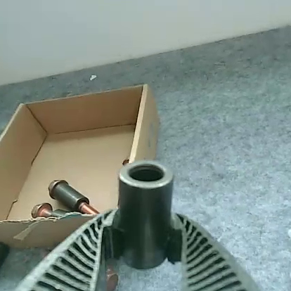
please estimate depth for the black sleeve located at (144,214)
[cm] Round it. 10 cm.
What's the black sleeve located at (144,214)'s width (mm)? 18 mm.
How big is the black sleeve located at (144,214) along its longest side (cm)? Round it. 4 cm.
